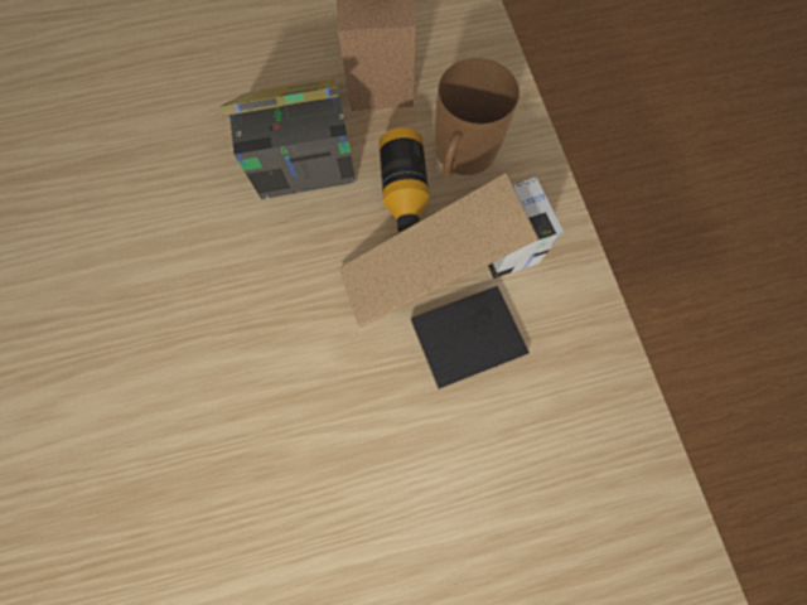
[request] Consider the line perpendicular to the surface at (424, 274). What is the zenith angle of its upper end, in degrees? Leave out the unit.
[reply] 28
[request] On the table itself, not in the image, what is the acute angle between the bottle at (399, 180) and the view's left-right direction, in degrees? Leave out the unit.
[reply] 85
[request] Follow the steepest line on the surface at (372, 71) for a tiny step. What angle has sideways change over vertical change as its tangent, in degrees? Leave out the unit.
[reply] 0
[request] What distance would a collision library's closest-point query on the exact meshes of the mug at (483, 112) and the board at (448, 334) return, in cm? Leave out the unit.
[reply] 15.7
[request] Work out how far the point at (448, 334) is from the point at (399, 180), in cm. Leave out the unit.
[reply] 20.2
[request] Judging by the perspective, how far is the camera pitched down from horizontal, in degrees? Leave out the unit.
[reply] 73
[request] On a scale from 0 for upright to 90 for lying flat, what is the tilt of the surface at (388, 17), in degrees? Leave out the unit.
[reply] 90
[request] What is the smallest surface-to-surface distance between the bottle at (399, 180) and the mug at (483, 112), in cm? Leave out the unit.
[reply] 1.7
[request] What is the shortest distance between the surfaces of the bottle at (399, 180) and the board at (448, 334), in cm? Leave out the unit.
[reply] 10.4
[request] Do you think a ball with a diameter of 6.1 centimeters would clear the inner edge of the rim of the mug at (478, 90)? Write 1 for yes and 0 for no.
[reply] 1
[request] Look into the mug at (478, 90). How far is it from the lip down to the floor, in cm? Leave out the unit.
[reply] 10.5
